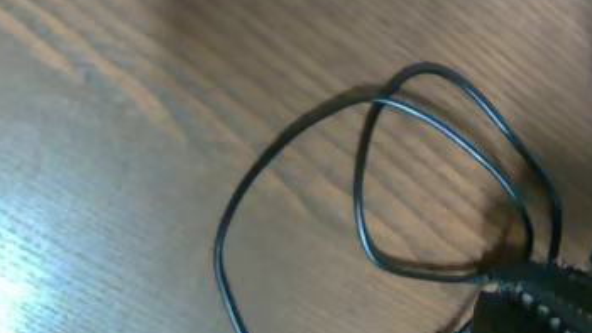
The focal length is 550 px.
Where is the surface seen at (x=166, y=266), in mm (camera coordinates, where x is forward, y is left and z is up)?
(276, 66, -50)

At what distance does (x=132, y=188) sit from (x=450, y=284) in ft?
0.603

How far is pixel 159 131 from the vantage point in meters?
0.268

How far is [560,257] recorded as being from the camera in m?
0.343

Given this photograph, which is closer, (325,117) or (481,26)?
(325,117)

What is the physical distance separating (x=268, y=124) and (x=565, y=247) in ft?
0.634

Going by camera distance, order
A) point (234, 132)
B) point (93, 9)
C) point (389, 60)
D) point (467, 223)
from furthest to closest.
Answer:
1. point (467, 223)
2. point (389, 60)
3. point (234, 132)
4. point (93, 9)

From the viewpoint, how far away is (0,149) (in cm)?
24.7

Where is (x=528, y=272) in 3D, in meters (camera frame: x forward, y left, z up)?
(0.277, -0.108, -0.050)

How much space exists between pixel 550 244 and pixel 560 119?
73mm

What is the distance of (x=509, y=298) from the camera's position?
3.60 inches

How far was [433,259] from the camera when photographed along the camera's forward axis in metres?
0.319

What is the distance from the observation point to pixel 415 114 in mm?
302

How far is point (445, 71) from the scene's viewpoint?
12.14 inches

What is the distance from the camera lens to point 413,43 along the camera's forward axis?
30.2cm

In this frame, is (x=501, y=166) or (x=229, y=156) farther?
(x=501, y=166)

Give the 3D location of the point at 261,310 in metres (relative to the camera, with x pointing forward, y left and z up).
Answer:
(0.293, 0.019, -0.074)

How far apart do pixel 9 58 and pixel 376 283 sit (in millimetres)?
221

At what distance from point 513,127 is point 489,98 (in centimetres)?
2.2

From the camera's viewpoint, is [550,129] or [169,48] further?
[550,129]

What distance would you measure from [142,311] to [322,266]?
0.314 feet

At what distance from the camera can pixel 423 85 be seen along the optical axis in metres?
0.306

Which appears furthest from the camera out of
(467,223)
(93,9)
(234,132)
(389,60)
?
(467,223)
